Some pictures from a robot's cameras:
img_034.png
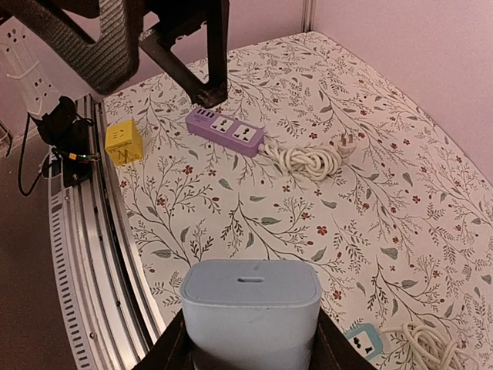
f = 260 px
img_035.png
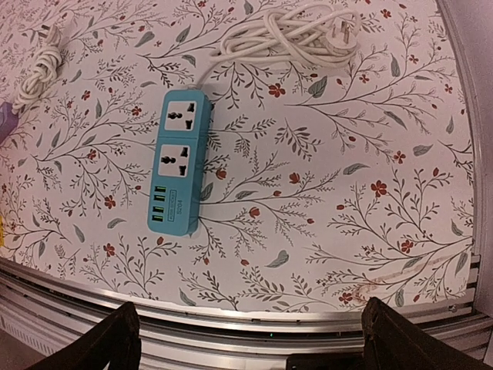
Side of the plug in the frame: right.
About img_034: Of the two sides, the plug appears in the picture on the right.
